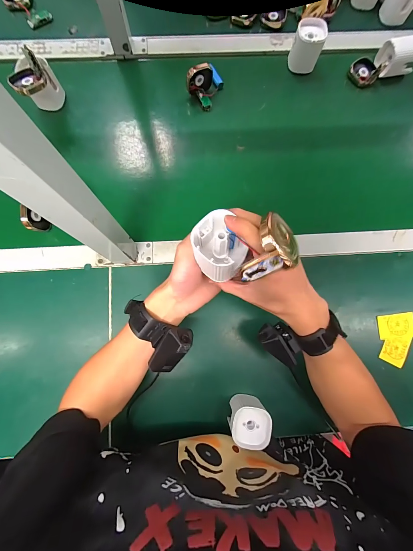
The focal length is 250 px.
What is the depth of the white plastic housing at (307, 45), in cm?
51.4
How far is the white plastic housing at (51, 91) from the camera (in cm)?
47.4
